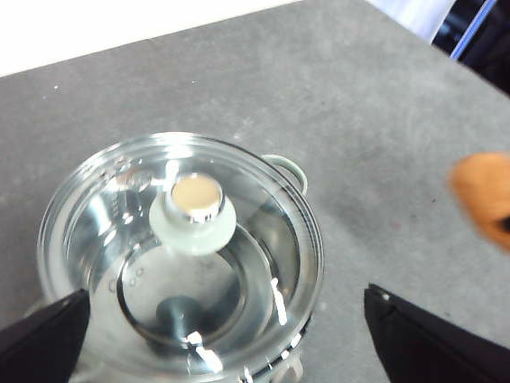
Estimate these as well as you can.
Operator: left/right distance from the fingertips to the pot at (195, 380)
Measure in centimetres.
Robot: 2.3 centimetres to the left
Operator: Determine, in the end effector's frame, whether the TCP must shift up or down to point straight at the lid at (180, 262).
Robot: down
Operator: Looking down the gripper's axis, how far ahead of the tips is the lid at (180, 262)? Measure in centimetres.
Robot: 31.3 centimetres
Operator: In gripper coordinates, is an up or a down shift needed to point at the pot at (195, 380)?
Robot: down
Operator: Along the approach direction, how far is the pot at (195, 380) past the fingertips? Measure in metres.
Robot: 0.118 metres
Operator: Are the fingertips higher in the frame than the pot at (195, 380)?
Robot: yes
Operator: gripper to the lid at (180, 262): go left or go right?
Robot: left
